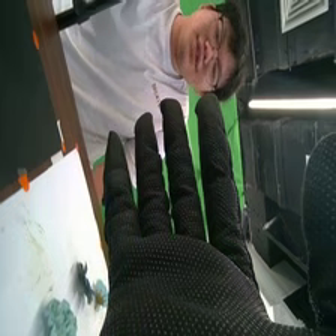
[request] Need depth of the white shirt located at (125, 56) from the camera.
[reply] 0.531 m.
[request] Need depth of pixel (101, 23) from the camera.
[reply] 0.494 m.
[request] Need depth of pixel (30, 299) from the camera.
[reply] 0.191 m.
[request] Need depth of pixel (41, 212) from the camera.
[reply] 0.230 m.
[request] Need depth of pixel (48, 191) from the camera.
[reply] 0.254 m.
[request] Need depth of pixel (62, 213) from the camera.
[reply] 0.279 m.
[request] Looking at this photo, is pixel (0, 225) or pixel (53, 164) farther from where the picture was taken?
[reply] Pixel (53, 164).
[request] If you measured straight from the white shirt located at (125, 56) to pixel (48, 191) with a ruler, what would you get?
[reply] 0.355 m.
